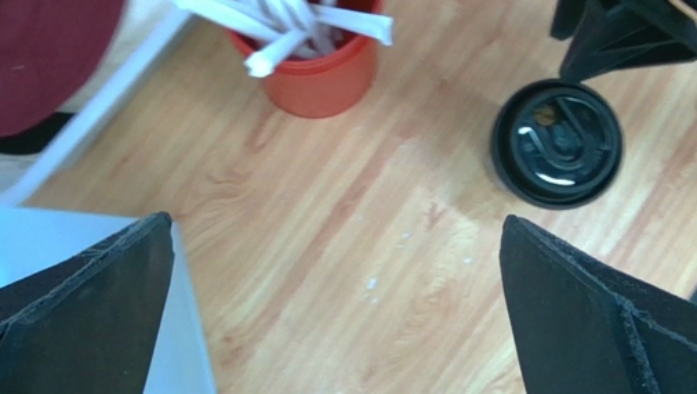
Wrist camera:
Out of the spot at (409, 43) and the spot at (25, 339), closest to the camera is the spot at (25, 339).
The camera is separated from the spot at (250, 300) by 49.6 cm.
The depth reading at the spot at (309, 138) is 50.5 cm.
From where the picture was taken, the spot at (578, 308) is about 10.2 cm away.
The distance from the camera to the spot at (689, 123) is 49.9 cm.
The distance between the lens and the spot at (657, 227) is 49.3 cm.
